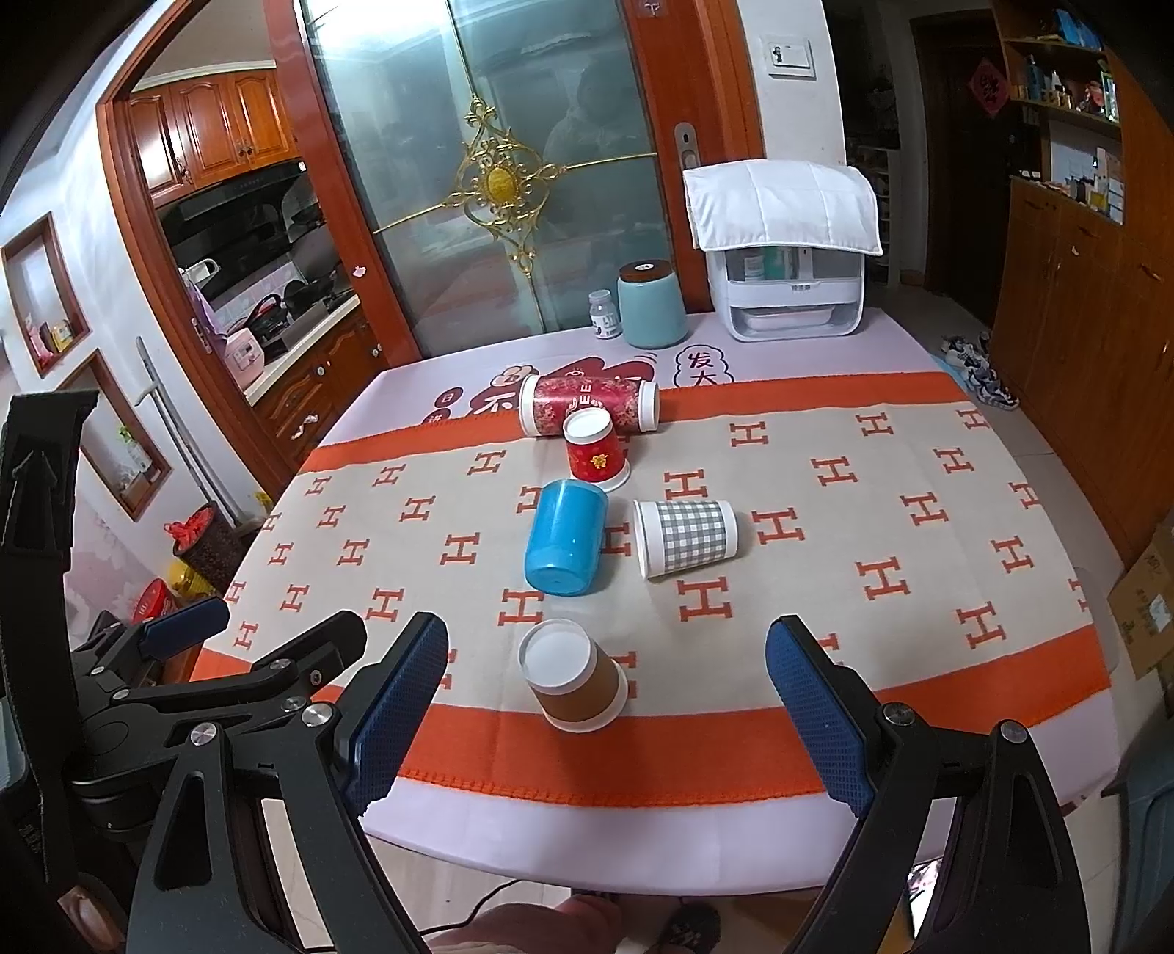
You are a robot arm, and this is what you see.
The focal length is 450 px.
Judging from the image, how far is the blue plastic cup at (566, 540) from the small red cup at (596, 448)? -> 133 mm.
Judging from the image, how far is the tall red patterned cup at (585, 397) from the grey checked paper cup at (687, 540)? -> 269 mm.
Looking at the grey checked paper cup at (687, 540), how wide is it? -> 68 mm.
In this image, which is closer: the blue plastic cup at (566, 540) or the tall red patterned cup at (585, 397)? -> The blue plastic cup.
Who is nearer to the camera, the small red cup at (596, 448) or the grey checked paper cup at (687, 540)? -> The grey checked paper cup.
